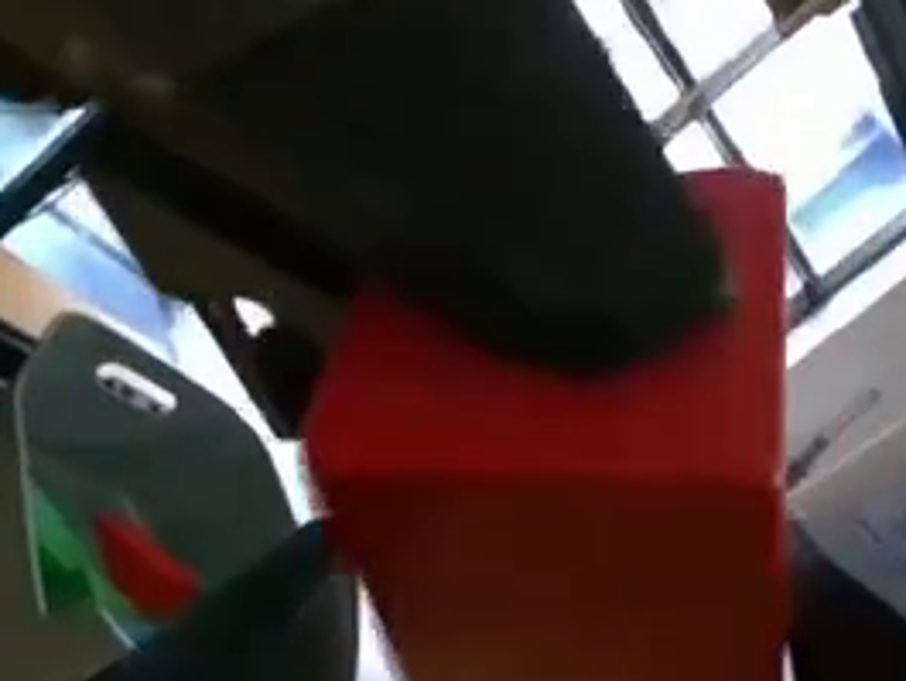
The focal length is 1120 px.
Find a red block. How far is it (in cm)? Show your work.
Pixel: (600, 525)
Endpoints: (327, 526), (785, 521)
Size in the image = √((785 − 327)² + (526 − 521)²) = 458 px
Physical size ≈ 3.6 cm
Distance = focal length × physical size / size in the image = 1120 × 3.6 / 458 = 8.8 cm
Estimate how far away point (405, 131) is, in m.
0.080
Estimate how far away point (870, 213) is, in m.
3.686
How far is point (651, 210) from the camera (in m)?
0.078
